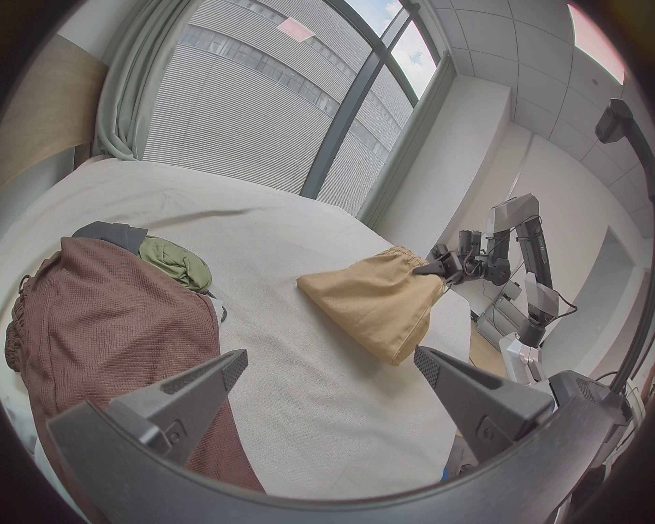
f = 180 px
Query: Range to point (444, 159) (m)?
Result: 1.71 m from the camera.
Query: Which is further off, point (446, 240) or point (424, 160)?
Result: The more distant is point (446, 240).
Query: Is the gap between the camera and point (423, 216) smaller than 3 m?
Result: Yes.
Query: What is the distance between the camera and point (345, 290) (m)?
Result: It's roughly 0.33 m from the lens.
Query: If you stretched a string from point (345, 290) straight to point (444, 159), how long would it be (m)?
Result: It's about 2.34 m.
